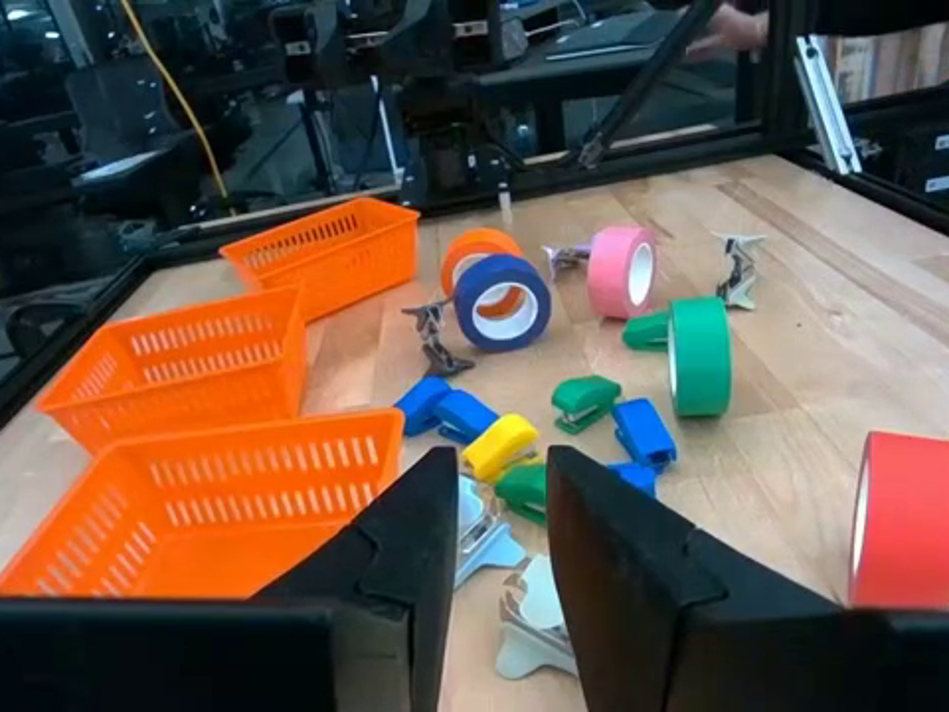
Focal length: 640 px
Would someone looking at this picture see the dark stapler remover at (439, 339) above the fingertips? yes
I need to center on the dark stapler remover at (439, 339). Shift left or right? left
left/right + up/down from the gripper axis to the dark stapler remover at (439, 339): 0.011 m to the left; 0.092 m down
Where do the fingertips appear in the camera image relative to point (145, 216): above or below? below
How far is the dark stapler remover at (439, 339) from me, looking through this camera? 0.480 m
